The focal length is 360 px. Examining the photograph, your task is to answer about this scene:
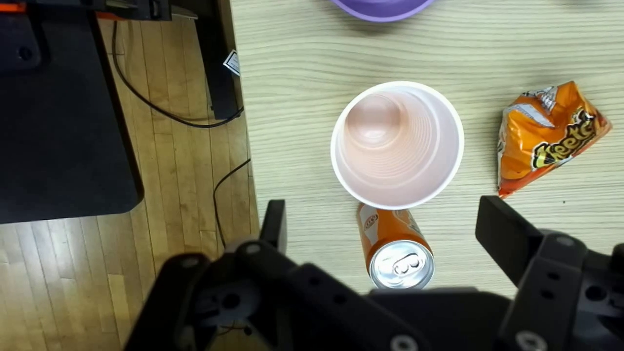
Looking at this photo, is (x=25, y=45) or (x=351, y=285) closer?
(x=25, y=45)

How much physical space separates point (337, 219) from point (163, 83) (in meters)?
0.904

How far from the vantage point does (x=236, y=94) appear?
41.67 inches

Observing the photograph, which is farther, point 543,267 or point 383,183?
point 383,183

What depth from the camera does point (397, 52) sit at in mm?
339

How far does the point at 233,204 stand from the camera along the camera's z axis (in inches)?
47.73

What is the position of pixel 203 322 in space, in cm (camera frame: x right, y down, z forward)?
(-3.2, 4.2, 10.3)

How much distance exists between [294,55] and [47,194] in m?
0.282

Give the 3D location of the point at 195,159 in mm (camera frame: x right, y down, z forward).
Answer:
(-387, -54, 1161)

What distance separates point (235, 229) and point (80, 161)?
0.926 metres

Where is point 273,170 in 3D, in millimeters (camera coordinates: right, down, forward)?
(-43, -6, 379)

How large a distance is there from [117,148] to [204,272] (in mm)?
285

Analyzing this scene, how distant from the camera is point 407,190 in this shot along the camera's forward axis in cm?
27.4

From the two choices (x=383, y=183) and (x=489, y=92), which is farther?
(x=489, y=92)

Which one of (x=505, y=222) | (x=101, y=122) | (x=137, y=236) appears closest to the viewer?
(x=505, y=222)

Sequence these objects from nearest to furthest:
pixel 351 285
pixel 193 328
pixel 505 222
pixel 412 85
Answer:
pixel 193 328 → pixel 505 222 → pixel 412 85 → pixel 351 285

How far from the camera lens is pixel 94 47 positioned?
309 mm

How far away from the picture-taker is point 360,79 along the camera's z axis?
34.8cm

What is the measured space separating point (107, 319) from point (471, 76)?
1.534 metres

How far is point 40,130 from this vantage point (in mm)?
335

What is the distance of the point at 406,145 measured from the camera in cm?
31.9

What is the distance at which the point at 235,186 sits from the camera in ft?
3.909

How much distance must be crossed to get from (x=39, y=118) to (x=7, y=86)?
1.42 inches
